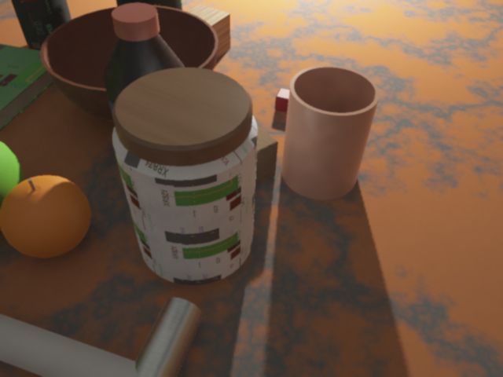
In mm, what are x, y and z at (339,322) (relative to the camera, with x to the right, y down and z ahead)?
(61, 93, 306)

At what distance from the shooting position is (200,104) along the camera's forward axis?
0.839 feet

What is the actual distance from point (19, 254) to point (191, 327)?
156 mm

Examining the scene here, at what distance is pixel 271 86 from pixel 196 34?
101mm

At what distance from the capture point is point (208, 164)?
0.243 meters

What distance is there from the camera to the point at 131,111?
0.816ft

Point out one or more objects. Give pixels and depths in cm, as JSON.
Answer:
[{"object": "block", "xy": [282, 100], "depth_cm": 46.4}]

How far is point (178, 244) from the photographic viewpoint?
28.3 centimetres

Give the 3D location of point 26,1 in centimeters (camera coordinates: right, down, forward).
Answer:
(-24.6, -20.5, 48.3)

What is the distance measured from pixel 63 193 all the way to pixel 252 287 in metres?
0.151

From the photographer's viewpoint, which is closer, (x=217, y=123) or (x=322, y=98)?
(x=217, y=123)

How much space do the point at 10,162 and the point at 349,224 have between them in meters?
0.270

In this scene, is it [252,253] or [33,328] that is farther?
[252,253]

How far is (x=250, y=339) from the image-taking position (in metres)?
0.296

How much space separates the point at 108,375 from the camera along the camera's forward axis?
252 millimetres

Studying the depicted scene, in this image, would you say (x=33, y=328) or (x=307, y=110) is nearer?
(x=33, y=328)

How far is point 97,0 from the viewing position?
0.655 m

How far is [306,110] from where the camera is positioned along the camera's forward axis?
1.080 feet
